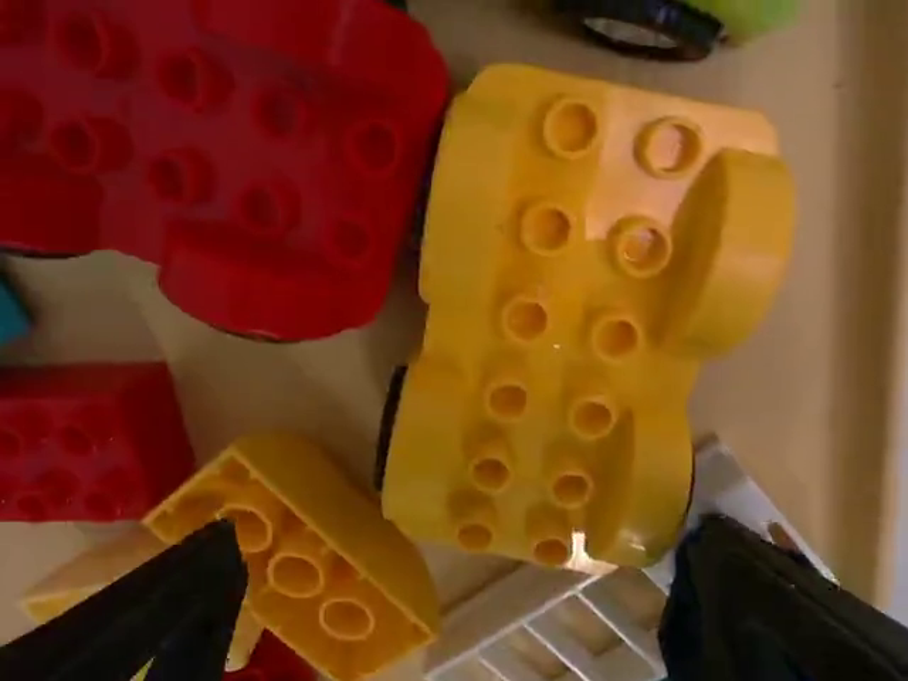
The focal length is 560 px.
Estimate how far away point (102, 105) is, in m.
0.09
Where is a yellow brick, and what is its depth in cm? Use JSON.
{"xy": [610, 223], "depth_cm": 9.0}
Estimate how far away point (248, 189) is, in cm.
9.2
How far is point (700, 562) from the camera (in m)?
0.09
